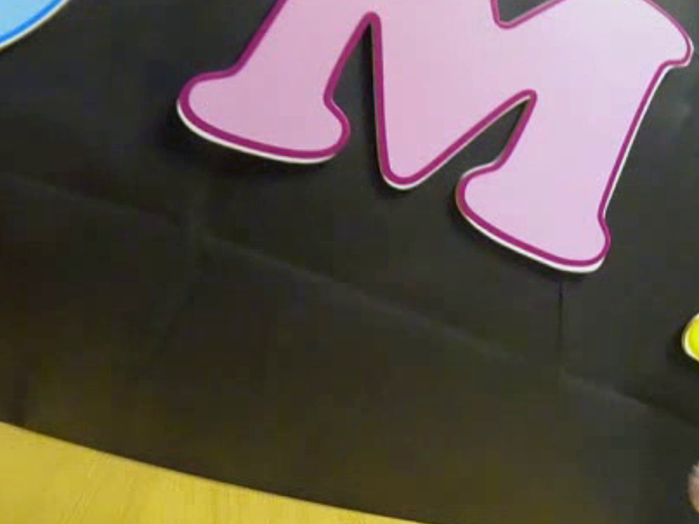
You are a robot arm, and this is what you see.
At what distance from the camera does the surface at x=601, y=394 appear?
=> 19.2 inches
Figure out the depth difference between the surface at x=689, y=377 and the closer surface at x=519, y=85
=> 3.8 inches
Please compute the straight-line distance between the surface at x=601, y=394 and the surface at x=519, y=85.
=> 13.1 inches
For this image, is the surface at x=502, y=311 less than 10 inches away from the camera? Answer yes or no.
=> no
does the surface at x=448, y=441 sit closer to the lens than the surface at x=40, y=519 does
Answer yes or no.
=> no
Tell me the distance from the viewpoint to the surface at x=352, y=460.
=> 18.5 inches
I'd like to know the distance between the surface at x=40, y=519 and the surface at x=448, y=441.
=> 14.1 inches
